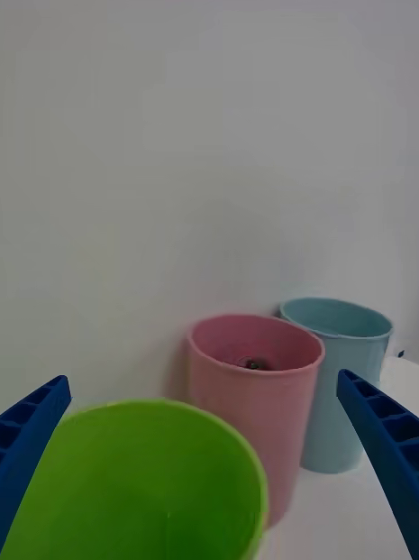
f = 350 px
Please compute the straight-line distance between the pink bin at (x=254, y=399) and the light blue bin at (x=331, y=426).
Answer: 19.5 centimetres
Depth reading at the pink bin at (x=254, y=399)?
Answer: 36.5 centimetres
The spot at pixel (x=385, y=159) vs the light blue bin at (x=331, y=426): is the first one nearer the camera? Answer yes or no.
Answer: no
What's the 3D distance the spot at pixel (x=99, y=216) to the spot at pixel (x=216, y=220)?
Answer: 15.5 centimetres
